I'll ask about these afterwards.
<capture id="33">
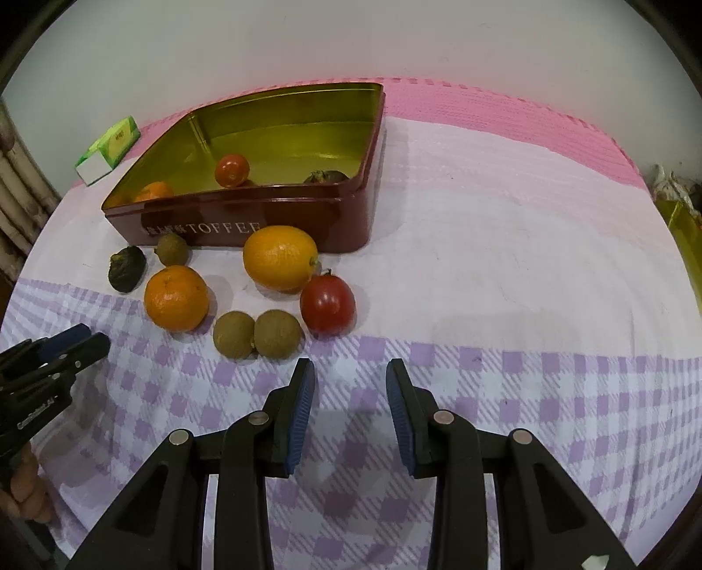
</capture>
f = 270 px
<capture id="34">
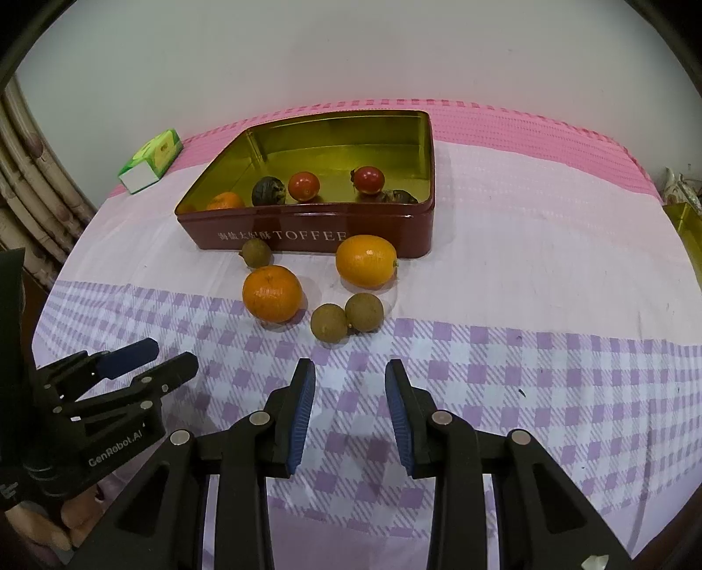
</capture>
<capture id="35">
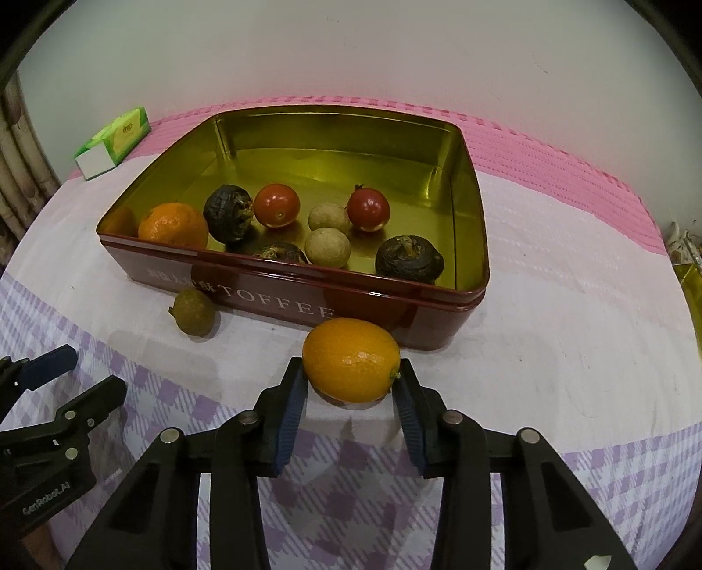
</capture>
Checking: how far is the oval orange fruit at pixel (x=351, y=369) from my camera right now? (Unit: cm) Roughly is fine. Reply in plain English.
That's 10 centimetres.
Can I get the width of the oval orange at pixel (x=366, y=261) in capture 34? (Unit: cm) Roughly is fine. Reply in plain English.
Around 4 centimetres, I'd say.
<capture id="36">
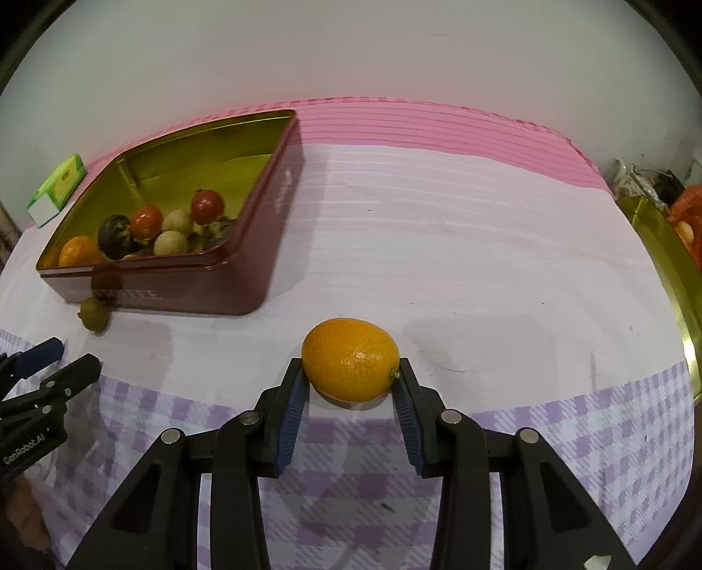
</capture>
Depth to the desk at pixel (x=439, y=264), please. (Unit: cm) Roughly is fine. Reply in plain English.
It's roughly 16 centimetres from the lens.
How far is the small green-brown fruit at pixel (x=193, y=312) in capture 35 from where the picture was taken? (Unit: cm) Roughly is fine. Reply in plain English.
Maybe 12 centimetres.
